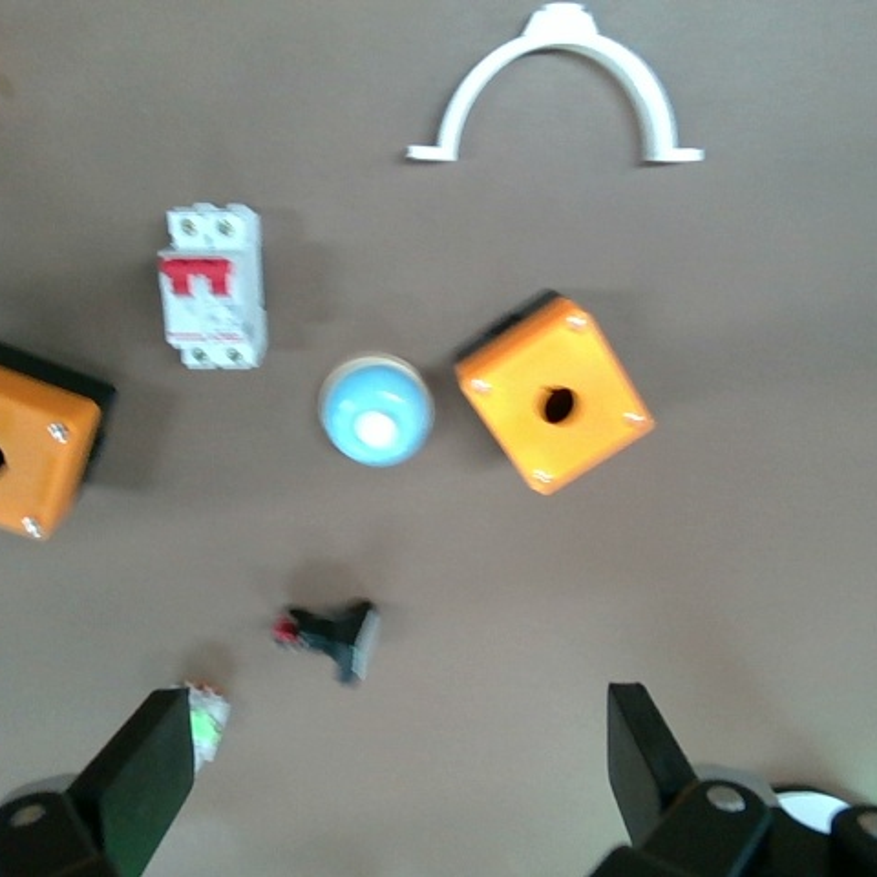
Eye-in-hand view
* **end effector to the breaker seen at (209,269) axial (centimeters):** 18
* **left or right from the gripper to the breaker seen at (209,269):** left
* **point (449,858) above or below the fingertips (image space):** below
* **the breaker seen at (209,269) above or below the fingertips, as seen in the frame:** above
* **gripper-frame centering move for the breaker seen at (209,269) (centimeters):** 10 left, then 12 up
